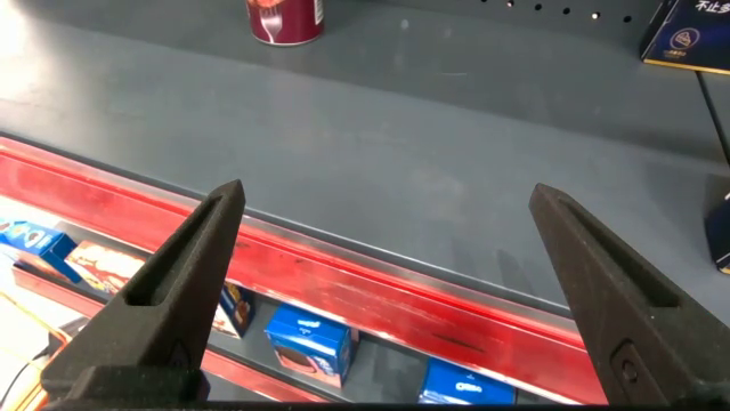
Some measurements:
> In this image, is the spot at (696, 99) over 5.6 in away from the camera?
Yes
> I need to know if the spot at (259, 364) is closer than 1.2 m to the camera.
Yes
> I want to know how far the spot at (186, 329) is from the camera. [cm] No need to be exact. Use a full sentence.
The depth of the spot at (186, 329) is 8 cm.
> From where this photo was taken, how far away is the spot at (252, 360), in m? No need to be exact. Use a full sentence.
The estimated depth of the spot at (252, 360) from the camera is 0.49 m.
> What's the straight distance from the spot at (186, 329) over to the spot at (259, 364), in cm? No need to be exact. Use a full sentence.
The spot at (186, 329) and the spot at (259, 364) are 46 cm apart.
